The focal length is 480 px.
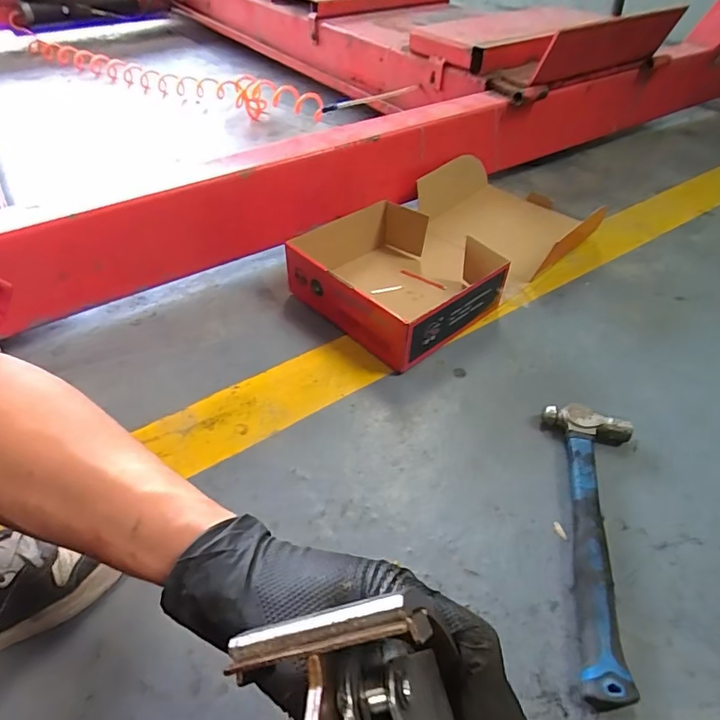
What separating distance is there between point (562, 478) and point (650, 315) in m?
0.370

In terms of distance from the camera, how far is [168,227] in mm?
689

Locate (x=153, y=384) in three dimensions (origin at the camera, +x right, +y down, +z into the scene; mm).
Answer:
(-289, 34, 672)

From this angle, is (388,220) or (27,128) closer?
(388,220)

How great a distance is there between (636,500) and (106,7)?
2321 mm

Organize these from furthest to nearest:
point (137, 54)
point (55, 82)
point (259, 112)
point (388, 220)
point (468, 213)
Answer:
point (137, 54) > point (55, 82) > point (259, 112) > point (468, 213) > point (388, 220)

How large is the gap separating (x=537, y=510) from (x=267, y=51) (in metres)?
1.666

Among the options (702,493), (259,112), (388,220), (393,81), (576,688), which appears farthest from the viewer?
(259,112)

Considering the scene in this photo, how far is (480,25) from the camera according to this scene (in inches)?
42.02

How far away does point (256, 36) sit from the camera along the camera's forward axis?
1636 millimetres

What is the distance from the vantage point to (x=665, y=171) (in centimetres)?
111.4

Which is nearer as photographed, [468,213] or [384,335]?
[384,335]

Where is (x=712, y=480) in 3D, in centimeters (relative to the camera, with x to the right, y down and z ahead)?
(40.3, 13.8, 55.0)

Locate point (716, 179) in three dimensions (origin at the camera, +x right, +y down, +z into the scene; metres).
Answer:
(0.801, -0.406, 1.081)

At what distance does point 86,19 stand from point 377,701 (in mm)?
2331

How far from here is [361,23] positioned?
1375mm

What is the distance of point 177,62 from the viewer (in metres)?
1.914

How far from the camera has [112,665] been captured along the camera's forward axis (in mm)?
427

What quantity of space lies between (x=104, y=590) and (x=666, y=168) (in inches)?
52.90

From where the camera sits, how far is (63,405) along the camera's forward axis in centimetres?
29.2

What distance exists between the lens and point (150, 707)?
0.404m

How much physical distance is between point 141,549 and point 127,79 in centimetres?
186.4

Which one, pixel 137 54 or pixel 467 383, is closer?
pixel 467 383
